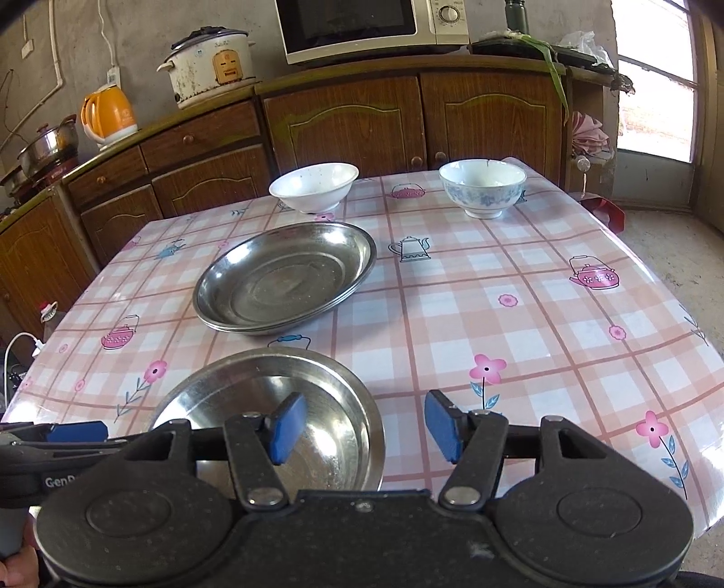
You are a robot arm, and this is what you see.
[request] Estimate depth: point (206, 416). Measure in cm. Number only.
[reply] 20.4
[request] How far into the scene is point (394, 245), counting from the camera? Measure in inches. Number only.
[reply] 16.6
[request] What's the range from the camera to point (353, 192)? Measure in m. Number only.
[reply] 0.584
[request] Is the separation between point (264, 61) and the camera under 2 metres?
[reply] Yep.
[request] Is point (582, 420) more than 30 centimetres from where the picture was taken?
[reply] Nope.
